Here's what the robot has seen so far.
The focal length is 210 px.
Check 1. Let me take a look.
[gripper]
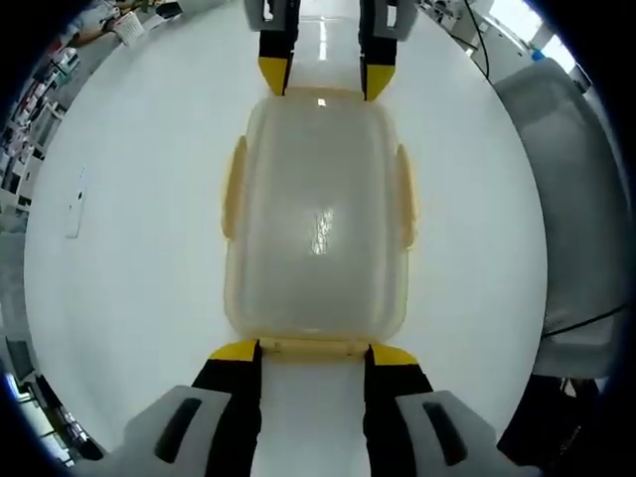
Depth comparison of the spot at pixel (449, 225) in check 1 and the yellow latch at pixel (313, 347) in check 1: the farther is the spot at pixel (449, 225) in check 1.
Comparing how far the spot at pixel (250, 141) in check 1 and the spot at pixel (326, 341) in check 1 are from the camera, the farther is the spot at pixel (250, 141) in check 1.
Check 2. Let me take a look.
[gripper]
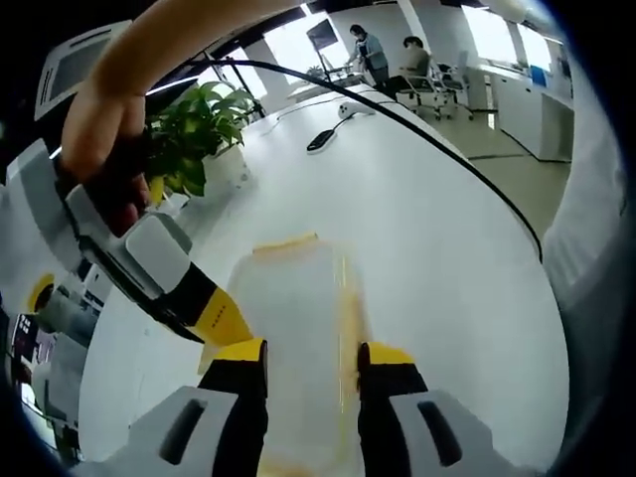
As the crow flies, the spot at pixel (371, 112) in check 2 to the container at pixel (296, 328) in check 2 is 65 cm.
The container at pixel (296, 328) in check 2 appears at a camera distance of 20 cm.
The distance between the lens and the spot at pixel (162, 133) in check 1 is 14 cm.
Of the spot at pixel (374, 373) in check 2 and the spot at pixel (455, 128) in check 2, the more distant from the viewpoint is the spot at pixel (455, 128) in check 2.
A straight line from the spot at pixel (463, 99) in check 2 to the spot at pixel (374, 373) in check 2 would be 351 cm long.
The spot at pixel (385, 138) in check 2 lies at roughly 41 cm from the camera.
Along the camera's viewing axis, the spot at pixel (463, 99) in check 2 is 186 cm out.
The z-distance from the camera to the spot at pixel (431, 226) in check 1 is 13 cm.
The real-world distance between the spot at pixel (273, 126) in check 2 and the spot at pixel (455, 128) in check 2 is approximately 219 cm.
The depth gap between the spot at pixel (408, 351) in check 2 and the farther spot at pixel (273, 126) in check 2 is 79 cm.
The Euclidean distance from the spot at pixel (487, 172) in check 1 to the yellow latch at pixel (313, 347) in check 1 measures 21 cm.
